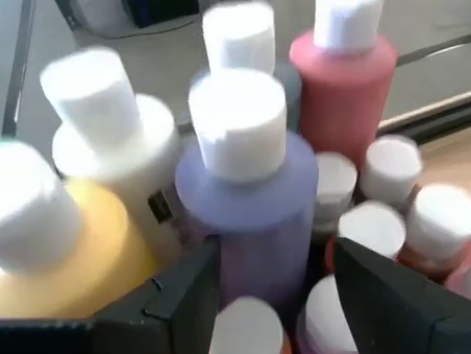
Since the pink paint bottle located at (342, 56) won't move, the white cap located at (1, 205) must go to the right in the image to meet it.
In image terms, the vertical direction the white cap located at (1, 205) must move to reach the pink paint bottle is up.
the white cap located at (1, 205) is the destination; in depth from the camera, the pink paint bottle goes closer
